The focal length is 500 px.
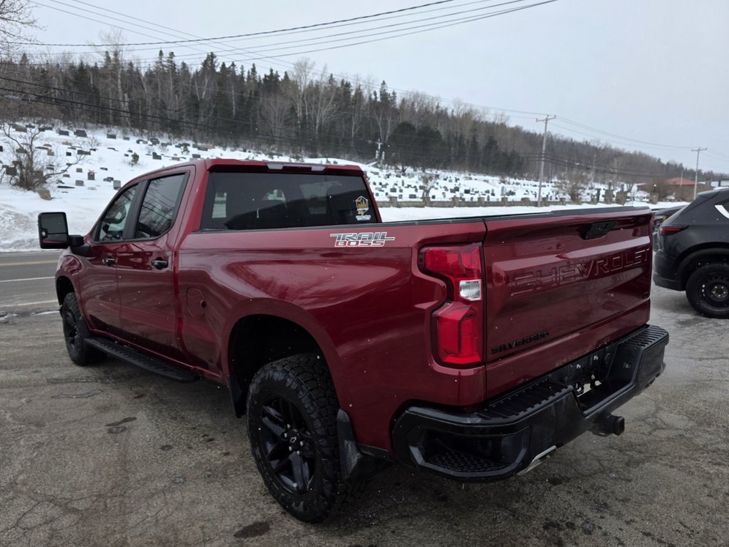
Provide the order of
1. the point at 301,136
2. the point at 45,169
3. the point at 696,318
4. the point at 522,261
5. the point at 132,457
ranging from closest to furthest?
1. the point at 522,261
2. the point at 132,457
3. the point at 696,318
4. the point at 45,169
5. the point at 301,136

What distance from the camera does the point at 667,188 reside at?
233 feet

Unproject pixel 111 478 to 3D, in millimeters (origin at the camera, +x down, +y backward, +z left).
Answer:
(1184, -2871, 1462)

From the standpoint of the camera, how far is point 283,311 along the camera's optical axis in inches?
92.8

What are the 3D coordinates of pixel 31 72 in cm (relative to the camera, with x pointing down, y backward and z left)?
(-1687, -4154, 2803)

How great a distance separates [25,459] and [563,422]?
3.14 metres

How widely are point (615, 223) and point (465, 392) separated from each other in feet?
4.44

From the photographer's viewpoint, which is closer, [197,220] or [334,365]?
[334,365]

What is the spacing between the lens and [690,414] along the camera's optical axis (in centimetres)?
367

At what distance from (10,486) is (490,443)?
8.80ft

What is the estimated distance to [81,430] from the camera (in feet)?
11.4

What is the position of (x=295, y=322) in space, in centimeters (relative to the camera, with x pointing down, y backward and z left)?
(23, -231, 32)

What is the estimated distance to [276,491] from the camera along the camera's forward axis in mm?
2534

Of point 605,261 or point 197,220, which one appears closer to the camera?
point 605,261

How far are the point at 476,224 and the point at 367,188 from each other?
238 cm

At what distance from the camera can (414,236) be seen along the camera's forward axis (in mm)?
1864

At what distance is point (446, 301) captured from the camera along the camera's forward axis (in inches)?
71.7

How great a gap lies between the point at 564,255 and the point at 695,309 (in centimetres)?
565

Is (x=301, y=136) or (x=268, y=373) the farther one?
(x=301, y=136)

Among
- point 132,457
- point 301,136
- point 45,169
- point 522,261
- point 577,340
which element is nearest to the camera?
point 522,261

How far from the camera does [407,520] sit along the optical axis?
2.48m

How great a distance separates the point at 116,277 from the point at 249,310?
1810 millimetres

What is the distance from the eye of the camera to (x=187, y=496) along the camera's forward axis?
2.69 meters
